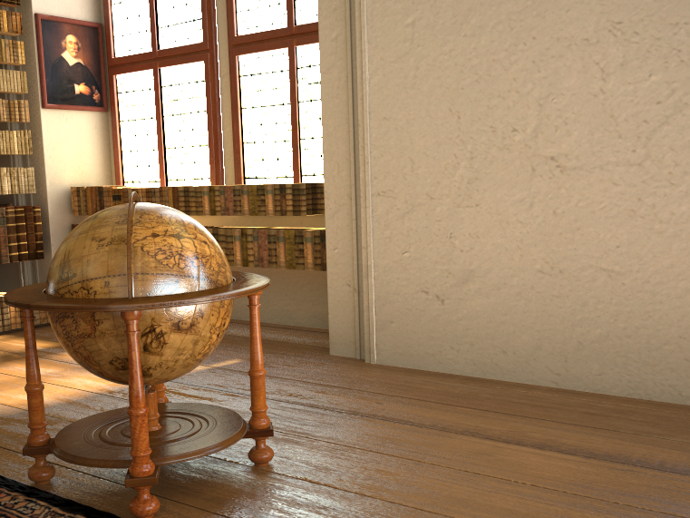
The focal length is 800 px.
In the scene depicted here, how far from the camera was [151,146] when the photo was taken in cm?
910

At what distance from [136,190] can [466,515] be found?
5870mm

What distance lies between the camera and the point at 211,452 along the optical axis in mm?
3760

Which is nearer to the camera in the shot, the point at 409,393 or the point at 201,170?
the point at 409,393

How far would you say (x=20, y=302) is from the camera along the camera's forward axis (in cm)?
352

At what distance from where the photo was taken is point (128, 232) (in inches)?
142

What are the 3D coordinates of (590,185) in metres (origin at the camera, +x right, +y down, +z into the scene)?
(1.59, -0.47, 5.24)

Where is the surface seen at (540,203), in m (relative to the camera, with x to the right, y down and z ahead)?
(1.32, -0.37, 5.45)

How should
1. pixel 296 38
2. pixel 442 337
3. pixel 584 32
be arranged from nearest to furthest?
pixel 584 32 < pixel 442 337 < pixel 296 38

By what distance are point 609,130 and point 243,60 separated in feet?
13.9

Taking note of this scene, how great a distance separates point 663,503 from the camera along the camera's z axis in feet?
11.6

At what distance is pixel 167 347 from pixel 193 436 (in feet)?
1.75

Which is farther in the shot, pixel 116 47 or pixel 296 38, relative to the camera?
pixel 116 47

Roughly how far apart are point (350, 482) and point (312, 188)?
389cm

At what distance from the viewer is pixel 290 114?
788cm

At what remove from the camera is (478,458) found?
4.17m

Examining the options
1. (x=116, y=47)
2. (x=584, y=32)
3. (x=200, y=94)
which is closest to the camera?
(x=584, y=32)

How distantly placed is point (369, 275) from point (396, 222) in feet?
1.59

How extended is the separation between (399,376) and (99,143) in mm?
5239

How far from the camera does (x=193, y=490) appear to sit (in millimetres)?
3852

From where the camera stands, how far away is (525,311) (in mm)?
5588

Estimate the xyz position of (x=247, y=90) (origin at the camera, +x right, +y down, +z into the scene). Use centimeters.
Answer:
(-98, -170, 817)

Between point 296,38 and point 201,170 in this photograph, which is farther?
point 201,170
